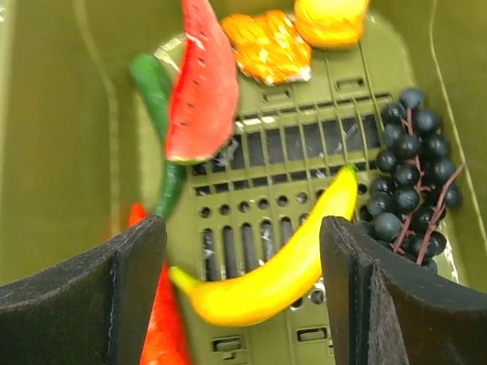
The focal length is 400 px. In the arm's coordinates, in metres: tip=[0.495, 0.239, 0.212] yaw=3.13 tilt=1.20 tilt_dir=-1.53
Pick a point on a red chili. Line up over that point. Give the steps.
Red chili: pixel (163, 347)
Spot straight below the gripper: (275, 261)
Error right in the picture: about -0.077 m
Error up in the picture: about -0.055 m
Picture right, in the arm's axes = (cos(yaw), sin(yaw)) = (cos(3.13), sin(3.13)) = (-1.000, 0.012)
Picture up, in the arm's axes = (-sin(yaw), cos(yaw)) = (-0.012, -1.000)
Move = error right * picture right + error up * picture up = -0.077 * (-1.000, 0.012) + (-0.055) * (-0.012, -1.000) = (0.078, 0.054) m
New position = tip + move = (0.495, 0.239) + (0.078, 0.054) = (0.573, 0.293) m
Distance to move = sqrt(0.078^2 + 0.054^2) = 0.095 m
Lined up to begin with (within 0.02 m)? 0.095 >= 0.02, so no
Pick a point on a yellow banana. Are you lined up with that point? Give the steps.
Yellow banana: pixel (279, 270)
Spot straight below the gripper: (275, 261)
Error right in the picture: about 0.002 m
Error up in the picture: about -0.006 m
Picture right, in the arm's axes = (cos(yaw), sin(yaw)) = (cos(3.13), sin(3.13)) = (-1.000, 0.012)
Picture up, in the arm's axes = (-sin(yaw), cos(yaw)) = (-0.012, -1.000)
Move = error right * picture right + error up * picture up = 0.002 * (-1.000, 0.012) + (-0.006) * (-0.012, -1.000) = (-0.002, 0.006) m
New position = tip + move = (0.495, 0.239) + (-0.002, 0.006) = (0.493, 0.245) m
Distance to move = sqrt((-0.002)^2 + 0.006^2) = 0.006 m
Lined up (within 0.02 m)? 0.006 < 0.02, so yes
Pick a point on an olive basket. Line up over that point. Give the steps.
Olive basket: pixel (40, 137)
Spot straight below the gripper: (275, 261)
Error right in the picture: about -0.123 m
Error up in the picture: about 0.063 m
Picture right, in the arm's axes = (cos(yaw), sin(yaw)) = (cos(3.13), sin(3.13)) = (-1.000, 0.012)
Picture up, in the arm's axes = (-sin(yaw), cos(yaw)) = (-0.012, -1.000)
Move = error right * picture right + error up * picture up = -0.123 * (-1.000, 0.012) + 0.063 * (-0.012, -1.000) = (0.122, -0.064) m
New position = tip + move = (0.495, 0.239) + (0.122, -0.064) = (0.617, 0.175) m
Distance to move = sqrt(0.122^2 + (-0.064)^2) = 0.138 m
Lined up to begin with (within 0.02 m)? 0.138 >= 0.02, so no
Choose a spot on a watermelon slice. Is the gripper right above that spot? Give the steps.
Watermelon slice: pixel (204, 77)
Spot straight below the gripper: (275, 261)
Error right in the picture: about -0.050 m
Error up in the picture: about 0.136 m
Picture right, in the arm's axes = (cos(yaw), sin(yaw)) = (cos(3.13), sin(3.13)) = (-1.000, 0.012)
Picture up, in the arm's axes = (-sin(yaw), cos(yaw)) = (-0.012, -1.000)
Move = error right * picture right + error up * picture up = -0.050 * (-1.000, 0.012) + 0.136 * (-0.012, -1.000) = (0.048, -0.137) m
New position = tip + move = (0.495, 0.239) + (0.048, -0.137) = (0.543, 0.102) m
Distance to move = sqrt(0.048^2 + (-0.137)^2) = 0.145 m
Lined up (within 0.02 m)? 0.145 >= 0.02, so no
